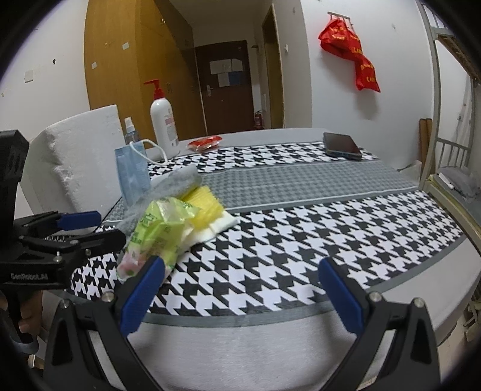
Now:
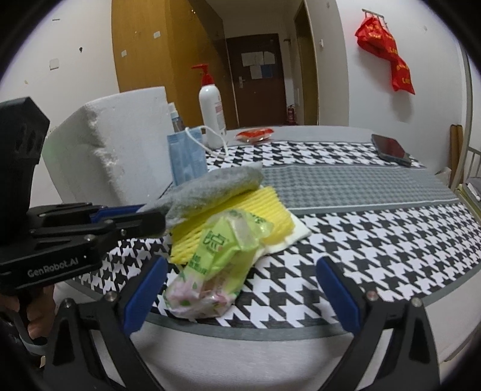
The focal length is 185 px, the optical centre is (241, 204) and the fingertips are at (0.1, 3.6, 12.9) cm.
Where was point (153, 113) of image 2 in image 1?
[105, 130]
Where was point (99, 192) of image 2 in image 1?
[60, 202]
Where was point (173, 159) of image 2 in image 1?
[120, 171]
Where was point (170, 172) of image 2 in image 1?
[118, 182]
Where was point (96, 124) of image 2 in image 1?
[54, 145]
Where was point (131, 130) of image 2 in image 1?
[84, 148]
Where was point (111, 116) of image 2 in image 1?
[67, 138]
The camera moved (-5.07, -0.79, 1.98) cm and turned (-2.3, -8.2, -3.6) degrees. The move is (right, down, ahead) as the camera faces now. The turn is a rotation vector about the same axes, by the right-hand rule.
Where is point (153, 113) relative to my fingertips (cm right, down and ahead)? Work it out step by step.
In image 1: (105, 130)
Lens distortion: too large to triangulate
Estimated depth ≈ 22.6 cm
Right of the camera ≈ -13.0 cm
Down from the camera ≈ -13.5 cm
Offset = (right, down, depth) - fingertips = (-13.0, -13.5, 22.6) - (0.1, 3.6, 12.9) = (-13.1, -17.1, 9.7) cm
If I closed now, would that point be between the fingertips? no
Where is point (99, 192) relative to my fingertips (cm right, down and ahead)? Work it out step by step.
In image 1: (60, 202)
Lens distortion: too large to triangulate
Estimated depth ≈ 17.3 cm
Right of the camera ≈ -17.0 cm
Down from the camera ≈ -1.5 cm
Offset = (right, down, depth) - fingertips = (-17.0, -1.5, 17.3) - (0.1, 3.6, 12.9) = (-17.1, -5.1, 4.4) cm
If I closed now, would that point be between the fingertips? no
